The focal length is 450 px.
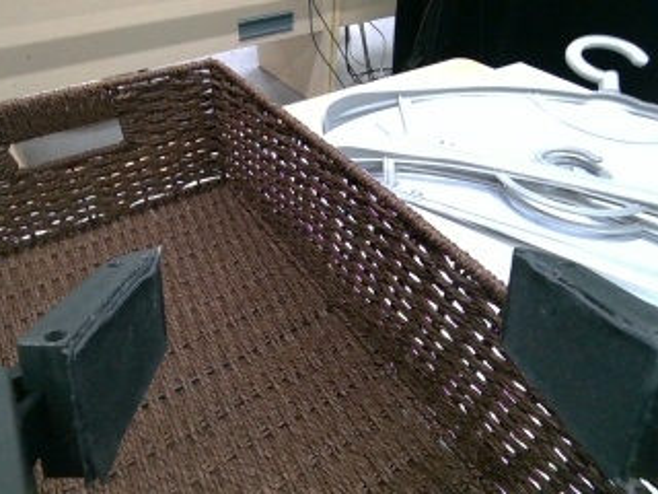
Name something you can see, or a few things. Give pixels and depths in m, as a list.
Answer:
- basket floor [264,309]: 0.309 m

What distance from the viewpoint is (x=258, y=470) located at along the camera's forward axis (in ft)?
0.761

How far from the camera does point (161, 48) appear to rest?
135.2 cm

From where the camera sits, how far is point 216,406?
25.6 centimetres

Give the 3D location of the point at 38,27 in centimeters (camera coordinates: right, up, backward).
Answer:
(-78.6, 59.3, -113.0)

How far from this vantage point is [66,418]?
6.3 cm

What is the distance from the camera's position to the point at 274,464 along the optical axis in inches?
9.25

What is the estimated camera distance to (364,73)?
1.911 m

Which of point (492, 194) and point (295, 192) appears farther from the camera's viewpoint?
point (492, 194)

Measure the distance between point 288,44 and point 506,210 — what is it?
1740mm

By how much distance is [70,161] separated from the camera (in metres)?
0.329

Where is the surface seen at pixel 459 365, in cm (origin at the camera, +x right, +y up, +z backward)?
(6.2, -5.7, -22.1)

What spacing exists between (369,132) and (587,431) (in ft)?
1.506

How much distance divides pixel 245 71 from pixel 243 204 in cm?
195.2

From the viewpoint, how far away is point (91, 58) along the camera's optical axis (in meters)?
1.252

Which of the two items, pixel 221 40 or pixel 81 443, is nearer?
pixel 81 443

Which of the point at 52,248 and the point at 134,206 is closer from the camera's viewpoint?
the point at 52,248

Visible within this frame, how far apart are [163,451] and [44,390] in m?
0.202
